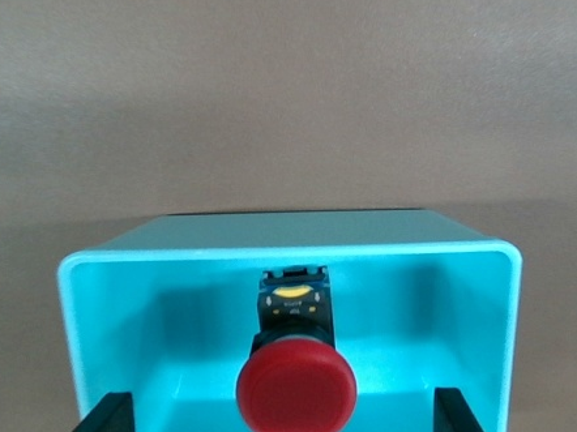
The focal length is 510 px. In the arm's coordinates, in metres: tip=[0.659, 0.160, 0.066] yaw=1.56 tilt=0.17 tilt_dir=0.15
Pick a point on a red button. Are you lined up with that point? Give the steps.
Red button: pixel (295, 386)
Where the gripper would land: (286, 401)
Offset right in the image ~ 0.004 m
Offset up in the image ~ 0.010 m
Image right, in the arm's axes = (cos(yaw), sin(yaw)) = (cos(1.56), sin(1.56)) = (0.011, 1.000)
Image up, in the arm's axes = (-sin(yaw), cos(yaw)) = (-1.000, 0.011)
Move = offset right * image right + offset up * image up = 0.004 * (0.011, 1.000) + 0.010 * (-1.000, 0.011) = (-0.010, 0.004) m
New position = tip + move = (0.659, 0.160) + (-0.010, 0.004) = (0.649, 0.164) m
Distance to move = sqrt((-0.010)**2 + 0.004**2) = 0.011 m
Lined up (within 0.02 m)? 0.011 < 0.02, so yes
